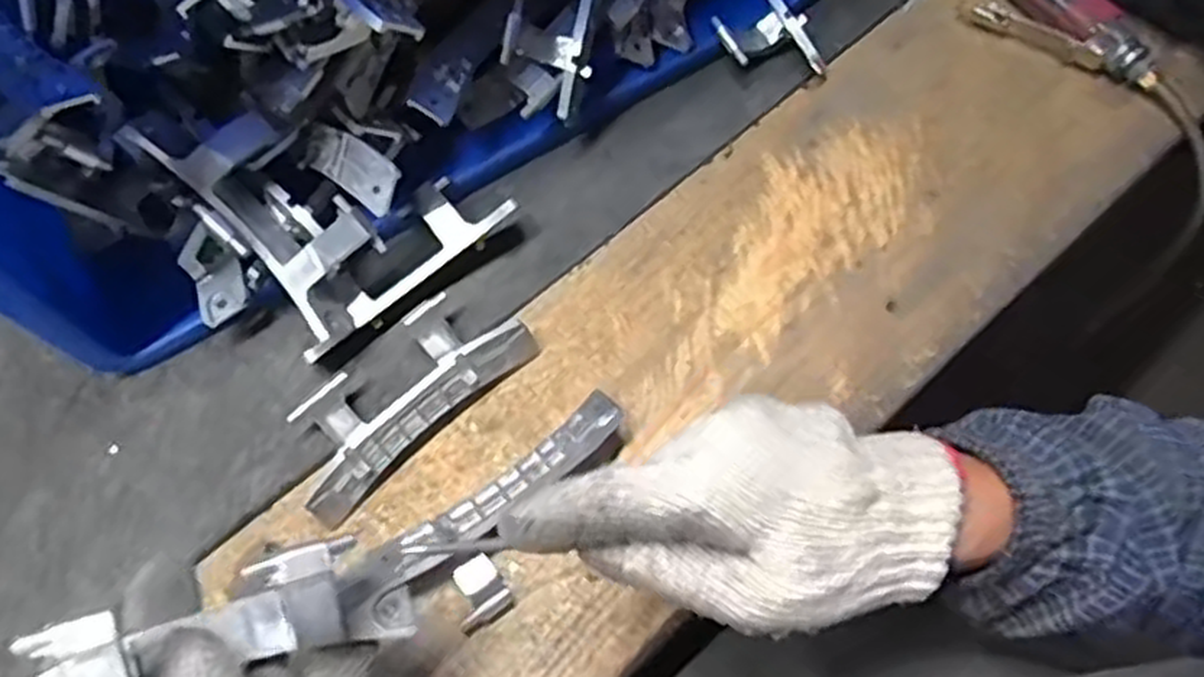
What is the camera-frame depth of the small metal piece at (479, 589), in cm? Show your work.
Edges: (461, 564), (493, 622)
Physical size across the view ≈ 3.5 cm
Apparent size = √((493 - 461)² + (622 - 564)²) = 66 px
Focal length ≈ 870 px
Distance from the camera = focal length × physical size / apparent size = 870 × 3.5 / 66 = 46.1 cm
